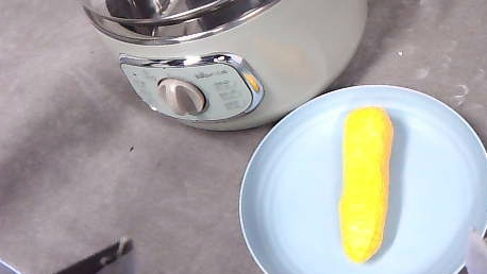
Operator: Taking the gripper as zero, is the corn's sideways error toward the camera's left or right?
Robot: Right
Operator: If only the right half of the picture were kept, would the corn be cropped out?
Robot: No
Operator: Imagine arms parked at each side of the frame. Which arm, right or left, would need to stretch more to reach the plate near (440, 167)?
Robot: Left
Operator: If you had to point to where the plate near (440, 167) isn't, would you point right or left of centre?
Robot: Left
